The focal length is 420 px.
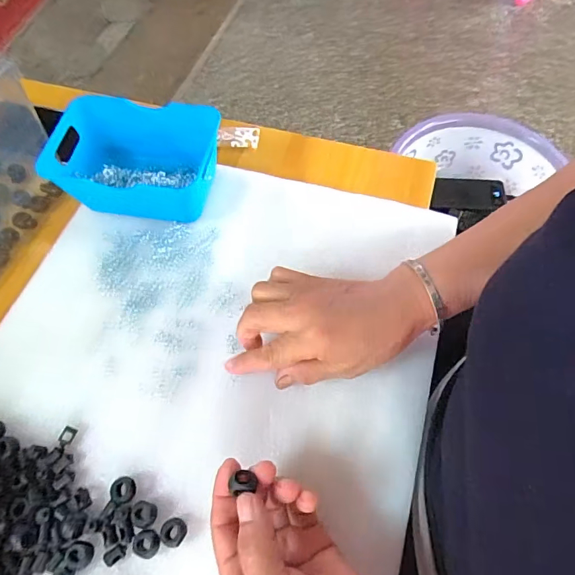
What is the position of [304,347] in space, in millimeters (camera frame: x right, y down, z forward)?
(12, 43, 304)

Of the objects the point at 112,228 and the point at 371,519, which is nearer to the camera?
the point at 371,519

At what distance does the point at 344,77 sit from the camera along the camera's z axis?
1219mm

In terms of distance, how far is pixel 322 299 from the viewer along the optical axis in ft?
1.047

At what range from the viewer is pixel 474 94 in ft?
3.895

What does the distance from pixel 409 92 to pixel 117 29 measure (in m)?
0.949

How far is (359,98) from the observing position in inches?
46.90

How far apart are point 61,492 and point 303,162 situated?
1.268ft

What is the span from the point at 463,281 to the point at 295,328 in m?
0.131

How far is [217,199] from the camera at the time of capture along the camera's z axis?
430 millimetres

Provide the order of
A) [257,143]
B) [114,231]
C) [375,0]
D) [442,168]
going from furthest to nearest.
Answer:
[375,0] > [442,168] > [257,143] > [114,231]

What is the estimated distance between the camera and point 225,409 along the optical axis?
1.104 ft

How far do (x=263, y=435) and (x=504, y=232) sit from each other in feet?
0.809

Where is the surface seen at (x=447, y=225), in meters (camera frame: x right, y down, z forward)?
(0.158, -0.062, 0.417)

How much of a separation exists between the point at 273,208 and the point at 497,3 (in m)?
1.400

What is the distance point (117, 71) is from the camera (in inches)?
54.40

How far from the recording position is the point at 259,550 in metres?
0.235

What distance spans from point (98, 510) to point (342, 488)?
0.580ft

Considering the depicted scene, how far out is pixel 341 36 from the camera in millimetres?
1319

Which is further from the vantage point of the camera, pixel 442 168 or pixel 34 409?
pixel 442 168

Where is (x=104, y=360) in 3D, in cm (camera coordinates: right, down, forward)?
(-15.6, 6.2, 35.9)

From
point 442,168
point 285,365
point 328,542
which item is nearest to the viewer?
point 328,542

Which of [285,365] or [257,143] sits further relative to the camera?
[257,143]
